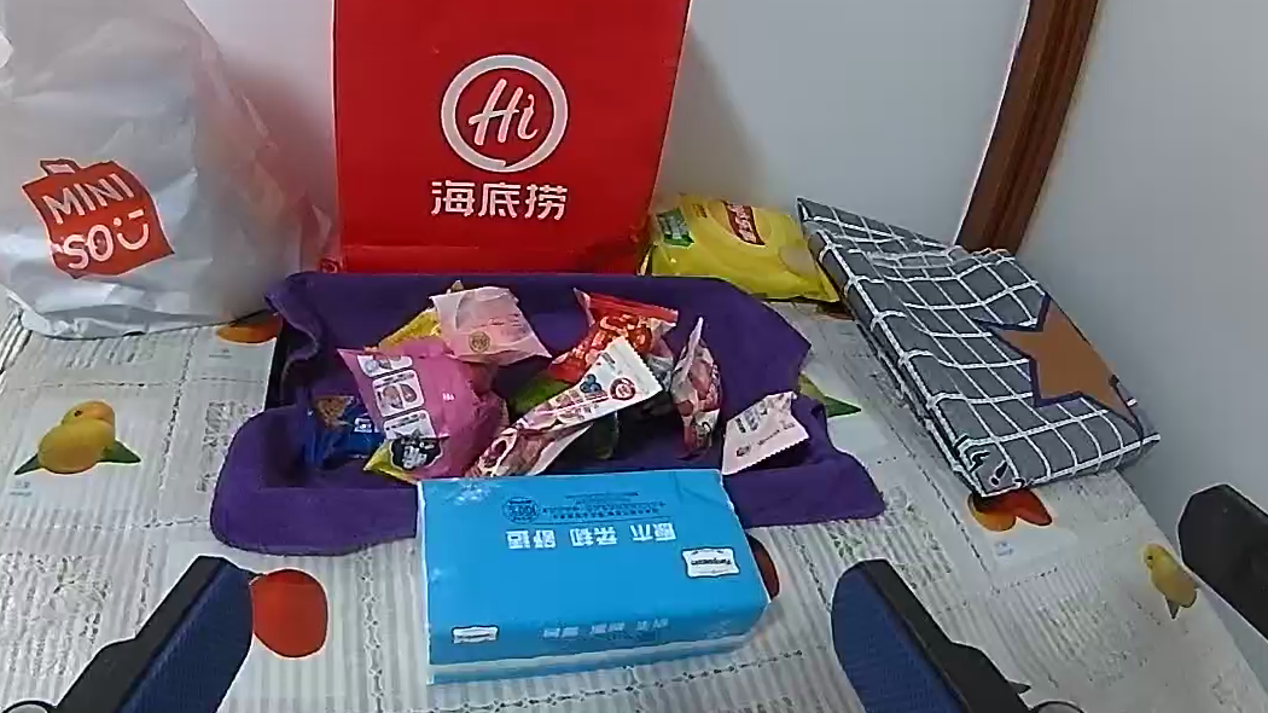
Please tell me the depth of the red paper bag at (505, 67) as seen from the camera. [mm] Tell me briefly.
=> 450 mm from the camera.
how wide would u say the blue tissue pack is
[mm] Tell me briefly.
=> Something like 91 mm.
